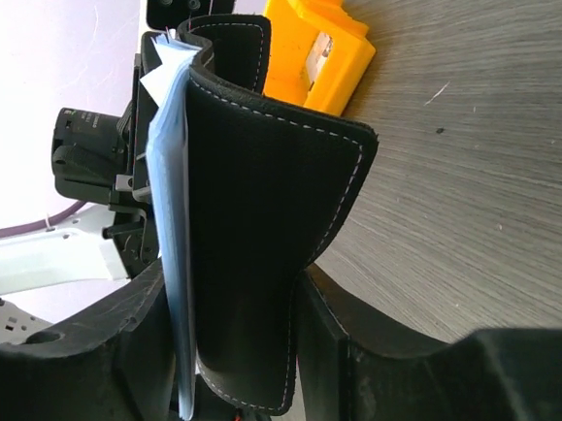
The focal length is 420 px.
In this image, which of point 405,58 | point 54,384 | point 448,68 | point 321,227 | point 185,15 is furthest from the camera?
point 405,58

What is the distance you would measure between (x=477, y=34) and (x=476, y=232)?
5.07 inches

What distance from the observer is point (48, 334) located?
72 mm

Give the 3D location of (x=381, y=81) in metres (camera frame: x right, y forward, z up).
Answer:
(0.088, 0.377, 0.113)

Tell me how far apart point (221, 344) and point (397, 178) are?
24.6 centimetres

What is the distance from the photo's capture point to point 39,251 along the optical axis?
345 millimetres

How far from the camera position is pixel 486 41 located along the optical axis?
0.269 m

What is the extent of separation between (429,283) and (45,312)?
0.748 metres

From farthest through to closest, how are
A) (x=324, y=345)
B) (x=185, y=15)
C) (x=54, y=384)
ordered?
(x=185, y=15)
(x=324, y=345)
(x=54, y=384)

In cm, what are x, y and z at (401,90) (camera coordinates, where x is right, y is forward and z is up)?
(9.6, 34.7, 9.7)

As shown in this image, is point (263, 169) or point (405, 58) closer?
point (263, 169)

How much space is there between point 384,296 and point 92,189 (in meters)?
0.243

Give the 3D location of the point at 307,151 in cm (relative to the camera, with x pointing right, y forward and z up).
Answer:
(0.5, 9.2, 1.3)

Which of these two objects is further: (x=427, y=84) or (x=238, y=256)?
(x=427, y=84)

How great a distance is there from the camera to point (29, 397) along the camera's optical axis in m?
0.044

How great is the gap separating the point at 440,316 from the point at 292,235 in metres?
0.200

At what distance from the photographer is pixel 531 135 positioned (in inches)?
9.05

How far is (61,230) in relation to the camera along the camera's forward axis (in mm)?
350

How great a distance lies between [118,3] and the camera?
65.4cm

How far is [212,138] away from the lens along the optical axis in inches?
3.68

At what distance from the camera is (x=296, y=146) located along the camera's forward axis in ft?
0.301

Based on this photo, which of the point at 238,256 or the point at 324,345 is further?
the point at 238,256

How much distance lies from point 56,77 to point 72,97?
3.9 cm
